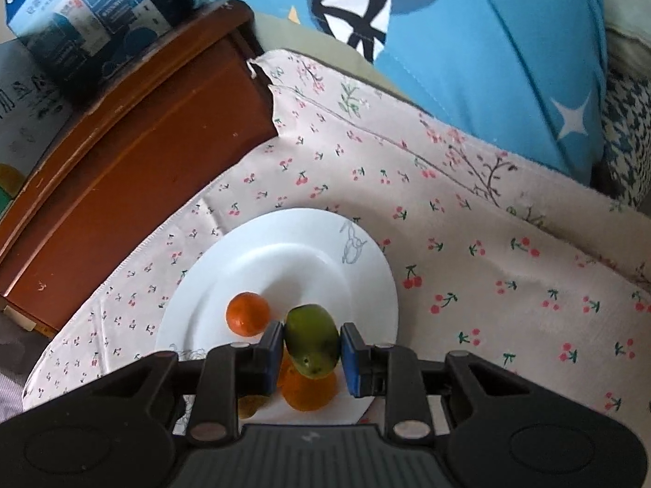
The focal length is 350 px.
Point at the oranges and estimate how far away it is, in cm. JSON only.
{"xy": [247, 313], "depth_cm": 23.0}
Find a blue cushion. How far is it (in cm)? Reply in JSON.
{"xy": [477, 30], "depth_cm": 9.8}
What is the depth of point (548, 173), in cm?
12.2
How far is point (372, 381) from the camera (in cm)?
9.6
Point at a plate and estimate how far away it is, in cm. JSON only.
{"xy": [305, 234], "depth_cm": 27.0}
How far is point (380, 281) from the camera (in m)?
0.213
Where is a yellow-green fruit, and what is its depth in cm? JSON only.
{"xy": [312, 345], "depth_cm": 13.4}
